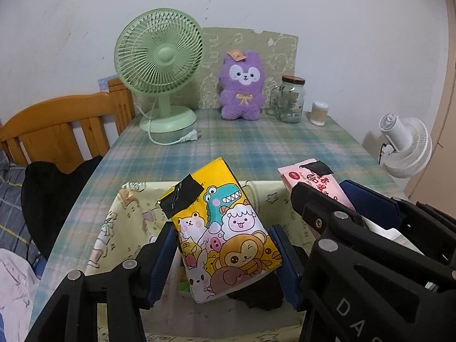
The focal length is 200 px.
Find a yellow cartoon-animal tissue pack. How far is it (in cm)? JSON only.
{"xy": [219, 233], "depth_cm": 9.9}
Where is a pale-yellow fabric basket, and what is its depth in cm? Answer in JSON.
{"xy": [116, 224], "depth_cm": 16.4}
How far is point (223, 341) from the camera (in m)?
0.088
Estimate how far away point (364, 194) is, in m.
0.109
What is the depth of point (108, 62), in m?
0.504
